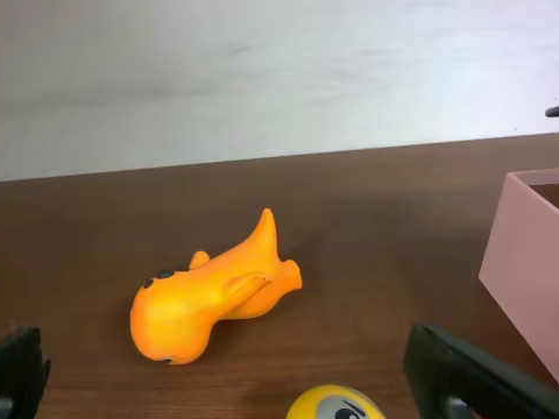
Approaching the orange whale-like toy to sweep it over to the yellow ball: come at it from the right or left, in camera terms?
=> left
Does nudging the yellow ball on its left side, as the camera sees it, move it closer or farther, relative to the orange whale-like toy?
=> farther
First claim: the yellow ball is closer to the camera than the orange whale-like toy. Second claim: the orange whale-like toy is closer to the camera than the yellow ball. Which should be accepted, the first claim or the second claim?
=> the first claim
